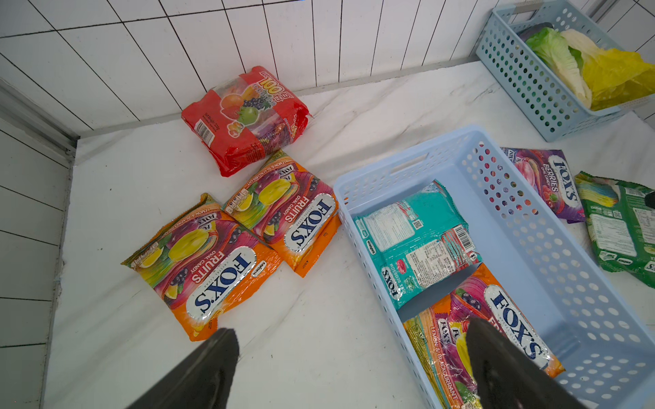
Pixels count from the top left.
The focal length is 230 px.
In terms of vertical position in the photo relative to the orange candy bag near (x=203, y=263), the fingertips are further down.
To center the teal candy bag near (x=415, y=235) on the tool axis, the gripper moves 10.9cm to the right and 9.2cm down.
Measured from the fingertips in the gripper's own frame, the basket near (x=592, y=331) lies 32.4cm to the right, 17.8cm down and 12.9cm forward.
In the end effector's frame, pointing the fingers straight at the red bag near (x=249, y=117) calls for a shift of 13.6cm to the left and 4.2cm up.
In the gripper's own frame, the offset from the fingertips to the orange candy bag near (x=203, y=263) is 17.2cm to the left, 10.8cm down and 17.0cm forward.
